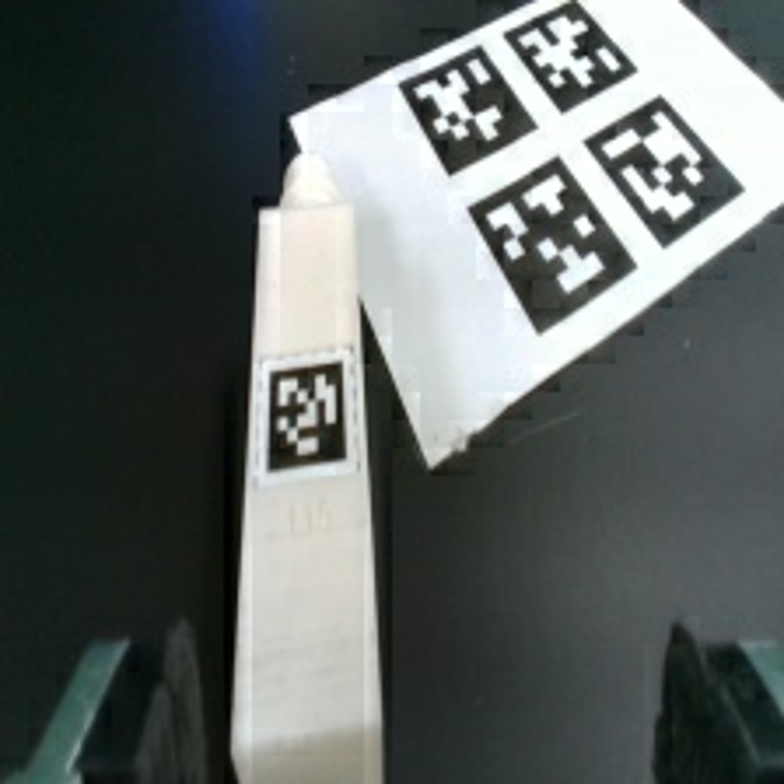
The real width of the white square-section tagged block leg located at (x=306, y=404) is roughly 1.0 inches.
